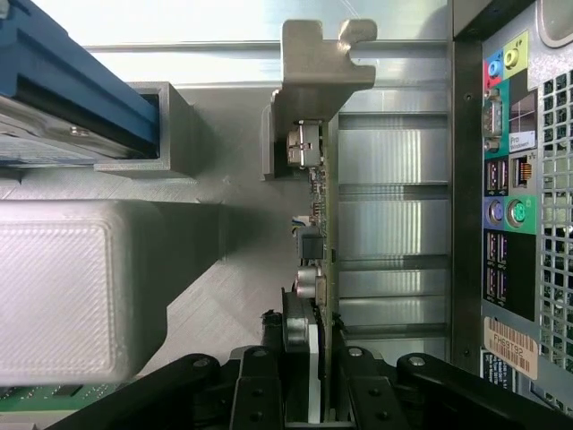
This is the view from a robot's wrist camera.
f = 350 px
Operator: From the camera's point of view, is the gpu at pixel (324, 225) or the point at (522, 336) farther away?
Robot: The point at (522, 336).
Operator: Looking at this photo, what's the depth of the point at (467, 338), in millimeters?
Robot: 185mm.
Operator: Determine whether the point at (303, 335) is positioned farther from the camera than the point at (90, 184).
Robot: Nope.
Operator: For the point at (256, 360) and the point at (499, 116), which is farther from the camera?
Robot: The point at (499, 116).
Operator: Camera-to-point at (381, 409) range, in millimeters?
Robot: 76mm.
